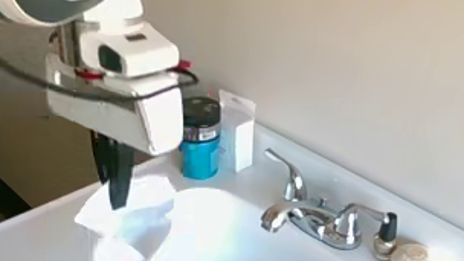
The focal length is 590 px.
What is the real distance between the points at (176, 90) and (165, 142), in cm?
5.2
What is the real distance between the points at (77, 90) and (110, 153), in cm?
7.8
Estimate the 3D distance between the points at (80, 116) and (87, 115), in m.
0.017
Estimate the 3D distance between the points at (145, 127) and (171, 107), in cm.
3.2
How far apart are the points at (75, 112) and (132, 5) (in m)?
0.149
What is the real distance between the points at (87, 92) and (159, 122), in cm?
11.7
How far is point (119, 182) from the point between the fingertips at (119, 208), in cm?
4.3
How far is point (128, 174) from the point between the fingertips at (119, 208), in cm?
4.9
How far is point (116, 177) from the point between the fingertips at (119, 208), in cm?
5.1
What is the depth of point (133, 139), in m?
0.597
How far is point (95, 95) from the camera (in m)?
0.626
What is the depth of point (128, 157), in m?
0.655
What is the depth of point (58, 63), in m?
0.652
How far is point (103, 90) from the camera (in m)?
0.613
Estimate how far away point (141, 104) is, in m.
0.558
